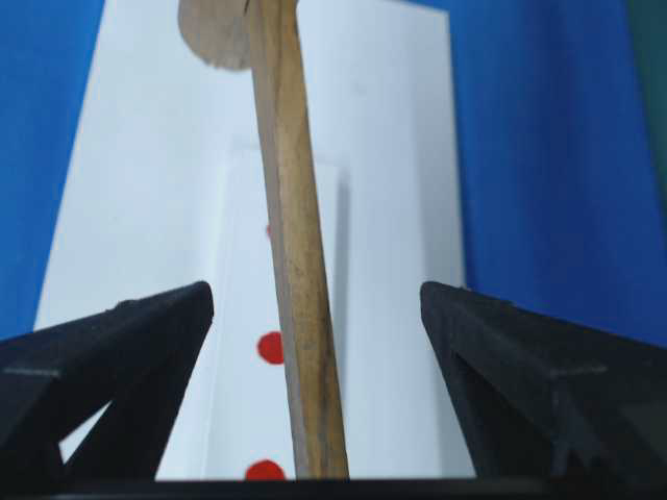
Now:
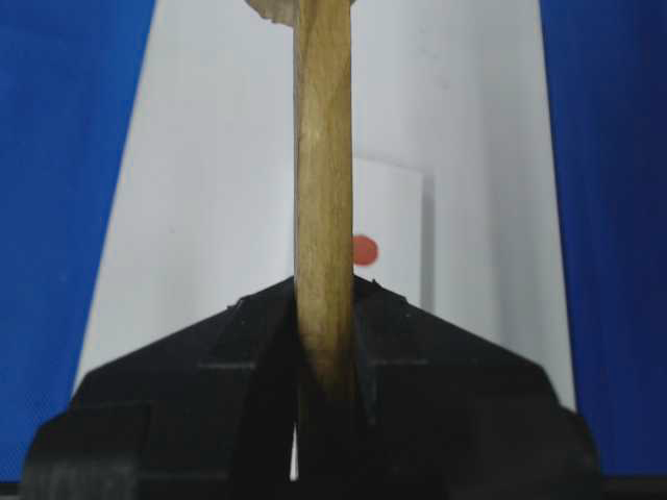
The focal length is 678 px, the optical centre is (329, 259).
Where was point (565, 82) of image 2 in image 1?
[468, 91]
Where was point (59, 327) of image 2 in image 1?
[15, 303]
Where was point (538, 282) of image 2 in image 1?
[439, 265]
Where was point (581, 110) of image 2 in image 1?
[481, 116]
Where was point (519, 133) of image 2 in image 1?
[426, 135]
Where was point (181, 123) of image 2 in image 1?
[125, 124]
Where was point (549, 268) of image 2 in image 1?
[449, 252]
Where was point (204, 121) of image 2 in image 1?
[146, 122]
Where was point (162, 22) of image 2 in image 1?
[107, 33]
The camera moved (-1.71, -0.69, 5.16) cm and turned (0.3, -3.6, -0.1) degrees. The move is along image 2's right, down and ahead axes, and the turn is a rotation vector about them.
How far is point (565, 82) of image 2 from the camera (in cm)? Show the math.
In image 1: (468, 91)
Lens distortion: small
Corrected for the turn = (468, 91) rotated by (-0.3, 3.6, 0.1) degrees = (513, 93)
Shift in x = 513 - 565 = -52 px
Pixels from centre = 513 - 329 = 184 px
Depth = (focal length × move right - pixels from centre × move ahead) / shift = (678 × (-1.71) - 184 × 5.16) / (-52) = (-1159.38 - 949.44) / (-52) = -2108.82 / (-52) = 40.6 cm
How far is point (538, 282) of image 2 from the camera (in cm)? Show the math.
In image 1: (439, 265)
Lens distortion: small
Corrected for the turn = (439, 265) rotated by (-0.3, 3.6, 0.1) degrees = (483, 269)
Shift in x = 483 - 538 = -55 px
Pixels from centre = 483 - 329 = 154 px
Depth = (focal length × move right - pixels from centre × move ahead) / shift = (678 × (-1.71) - 154 × 5.16) / (-55) = (-1159.38 - 794.64) / (-55) = -1954.02 / (-55) = 35.5 cm
